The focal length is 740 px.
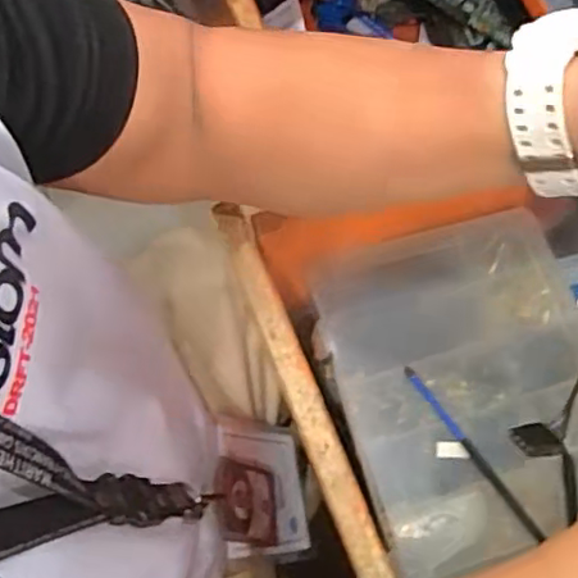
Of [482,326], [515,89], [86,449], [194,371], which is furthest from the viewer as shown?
[194,371]

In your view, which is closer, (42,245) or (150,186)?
(42,245)

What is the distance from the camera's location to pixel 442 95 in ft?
1.027

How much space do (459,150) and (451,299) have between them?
21.4 centimetres

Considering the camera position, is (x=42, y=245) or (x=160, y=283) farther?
(x=160, y=283)

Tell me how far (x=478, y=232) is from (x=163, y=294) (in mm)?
270

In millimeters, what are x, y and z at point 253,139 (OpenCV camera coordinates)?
(-18, -75, 371)

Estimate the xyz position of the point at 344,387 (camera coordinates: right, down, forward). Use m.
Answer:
(0.038, 0.068, 0.507)

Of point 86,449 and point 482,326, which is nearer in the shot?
point 86,449

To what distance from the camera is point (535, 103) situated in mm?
284

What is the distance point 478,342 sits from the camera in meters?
0.512

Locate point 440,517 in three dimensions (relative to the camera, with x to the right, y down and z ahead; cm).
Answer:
(9.8, 14.7, 47.0)

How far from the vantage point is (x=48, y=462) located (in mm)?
317

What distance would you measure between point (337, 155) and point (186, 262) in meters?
0.314

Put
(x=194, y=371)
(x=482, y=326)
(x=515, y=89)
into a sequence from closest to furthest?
(x=515, y=89) < (x=482, y=326) < (x=194, y=371)

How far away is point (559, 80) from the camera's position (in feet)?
0.906

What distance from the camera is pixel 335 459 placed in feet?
1.322

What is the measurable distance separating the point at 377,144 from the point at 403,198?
0.034m

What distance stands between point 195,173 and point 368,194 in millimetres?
95

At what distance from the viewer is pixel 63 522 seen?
0.332m

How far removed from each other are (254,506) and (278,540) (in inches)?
1.99

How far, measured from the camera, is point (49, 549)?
31.8 cm

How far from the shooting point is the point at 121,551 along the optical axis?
1.191 feet
